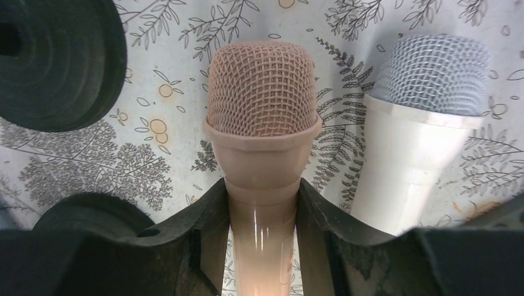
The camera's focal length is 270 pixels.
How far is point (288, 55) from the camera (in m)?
0.10
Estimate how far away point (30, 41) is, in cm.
14.7
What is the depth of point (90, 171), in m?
0.19
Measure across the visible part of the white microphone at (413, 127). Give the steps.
Physical span ≈ 4.6 cm
Edges: (364, 100), (457, 152)
Span in the image = √((457 - 364)² + (152 - 100)²) = 107 px
